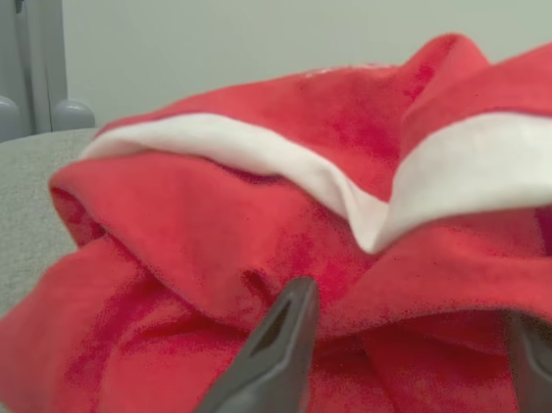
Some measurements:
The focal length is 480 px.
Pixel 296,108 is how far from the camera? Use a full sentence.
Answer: The camera is separated from pixel 296,108 by 5.6 in.
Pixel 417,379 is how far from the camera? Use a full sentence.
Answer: The camera is separated from pixel 417,379 by 4.0 in.
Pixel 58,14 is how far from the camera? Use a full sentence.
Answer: The camera is separated from pixel 58,14 by 22.1 in.
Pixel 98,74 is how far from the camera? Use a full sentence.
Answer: The camera is separated from pixel 98,74 by 23.8 in.
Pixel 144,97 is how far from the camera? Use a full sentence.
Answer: The camera is separated from pixel 144,97 by 24.7 in.
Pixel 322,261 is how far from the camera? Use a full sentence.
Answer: The camera is separated from pixel 322,261 by 4.5 in.
